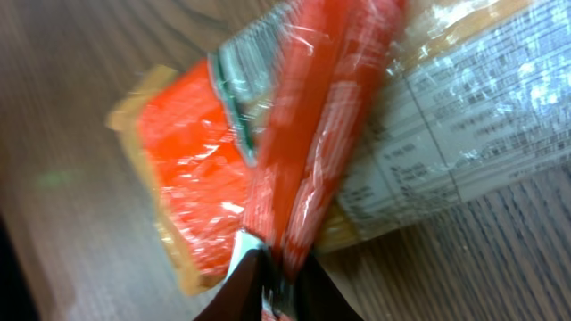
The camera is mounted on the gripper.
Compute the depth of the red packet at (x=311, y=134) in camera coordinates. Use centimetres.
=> approximately 8.0cm
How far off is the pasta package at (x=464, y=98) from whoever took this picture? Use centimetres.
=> approximately 7.2cm
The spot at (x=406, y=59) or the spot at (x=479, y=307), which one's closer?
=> the spot at (x=406, y=59)
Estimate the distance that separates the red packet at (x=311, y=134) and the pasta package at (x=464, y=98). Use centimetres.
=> approximately 3.9cm
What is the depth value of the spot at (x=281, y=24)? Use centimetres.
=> approximately 9.2cm
